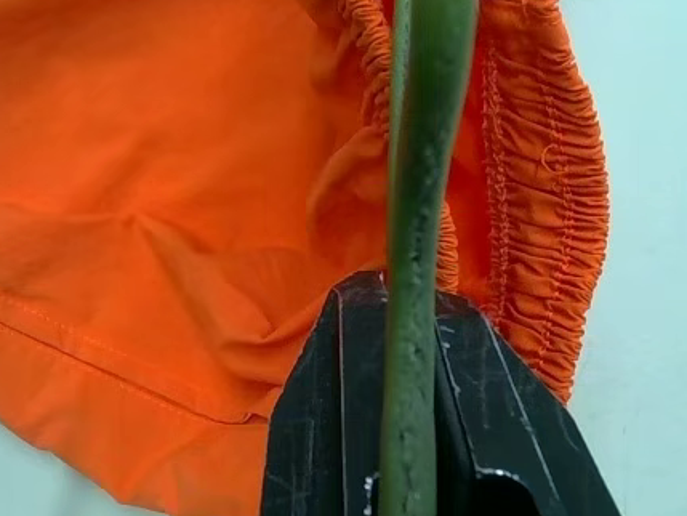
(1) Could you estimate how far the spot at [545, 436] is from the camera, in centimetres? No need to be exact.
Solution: 6 cm
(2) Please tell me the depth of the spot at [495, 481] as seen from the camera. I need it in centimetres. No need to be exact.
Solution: 6 cm
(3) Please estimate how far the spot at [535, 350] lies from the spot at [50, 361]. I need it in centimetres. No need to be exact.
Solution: 15 cm
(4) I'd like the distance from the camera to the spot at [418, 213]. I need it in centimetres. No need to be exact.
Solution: 7 cm
